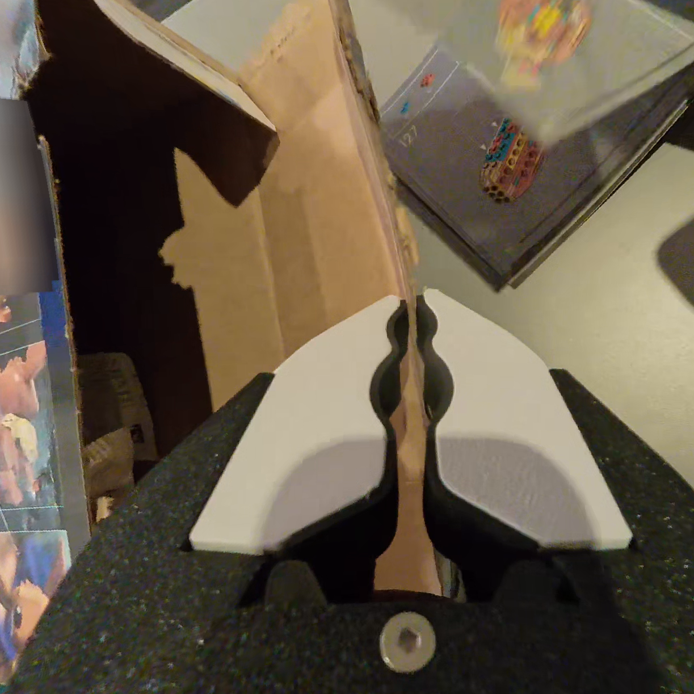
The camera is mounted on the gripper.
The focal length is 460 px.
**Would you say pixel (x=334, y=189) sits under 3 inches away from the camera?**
No.

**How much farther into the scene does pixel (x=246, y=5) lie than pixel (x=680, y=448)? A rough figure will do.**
About 6 inches.

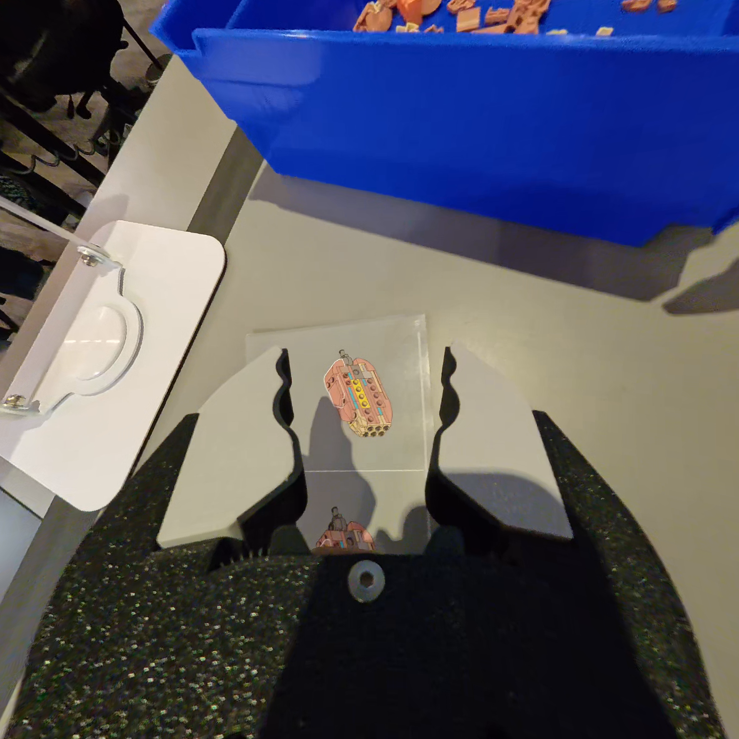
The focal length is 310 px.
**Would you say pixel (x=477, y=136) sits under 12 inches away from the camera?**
Yes.

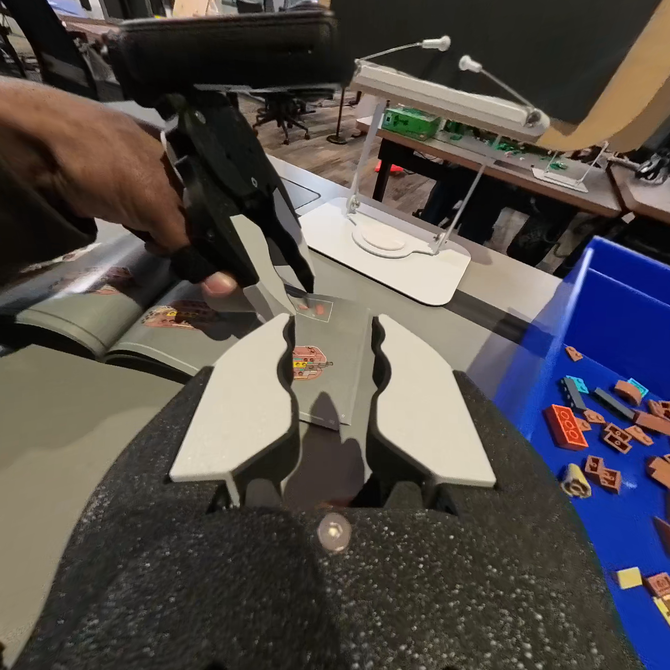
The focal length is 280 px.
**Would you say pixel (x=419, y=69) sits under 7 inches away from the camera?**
No.

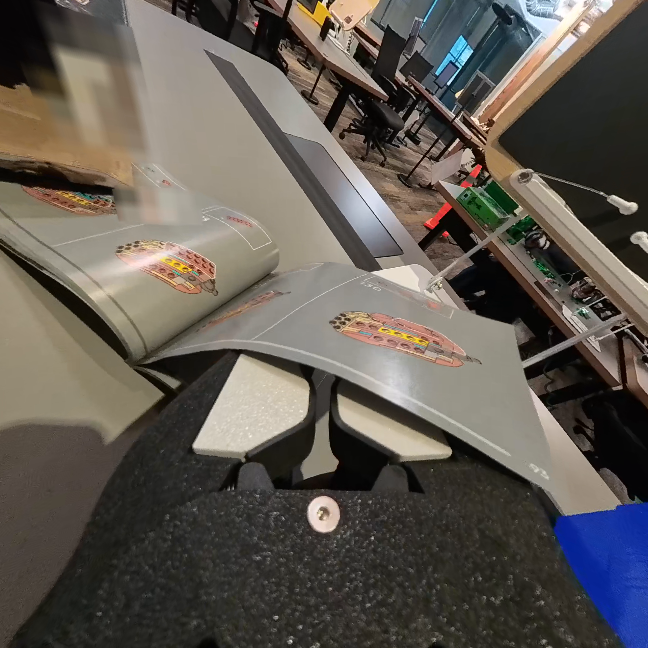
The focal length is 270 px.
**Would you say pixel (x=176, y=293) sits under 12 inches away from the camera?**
Yes.

